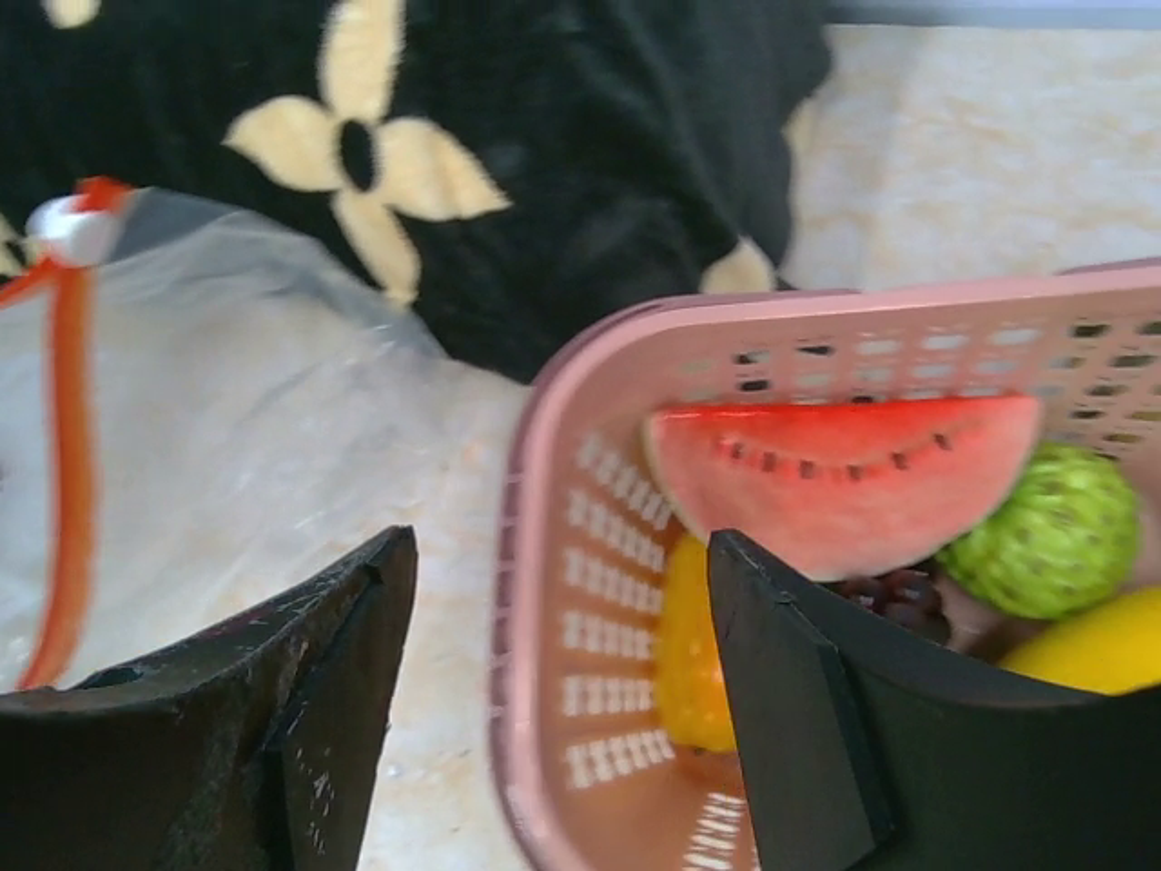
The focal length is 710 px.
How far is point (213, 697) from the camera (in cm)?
6.5
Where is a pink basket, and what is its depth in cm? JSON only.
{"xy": [599, 793], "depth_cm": 24.0}
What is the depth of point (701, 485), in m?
0.289
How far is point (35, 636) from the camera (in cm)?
48.8
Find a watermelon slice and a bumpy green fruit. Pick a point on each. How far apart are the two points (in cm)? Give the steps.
Watermelon slice: at (848, 490), depth ~ 28.6 cm
Bumpy green fruit: at (1054, 552), depth ~ 27.6 cm
Gap in the image plane ~ 8.2 cm
Depth gap = 28.6 - 27.6 = 1.0 cm
Straight-line distance = sqrt(gap in the image plane**2 + depth gap**2) = sqrt(8.2**2 + 1.0**2) = 8.3 cm
